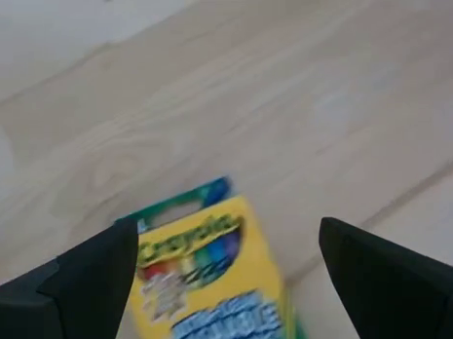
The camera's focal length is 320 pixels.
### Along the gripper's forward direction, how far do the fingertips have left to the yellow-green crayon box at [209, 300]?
roughly 2.3 cm

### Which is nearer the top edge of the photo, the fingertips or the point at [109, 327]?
the fingertips

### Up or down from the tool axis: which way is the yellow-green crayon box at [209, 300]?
down

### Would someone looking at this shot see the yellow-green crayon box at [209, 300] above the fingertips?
no

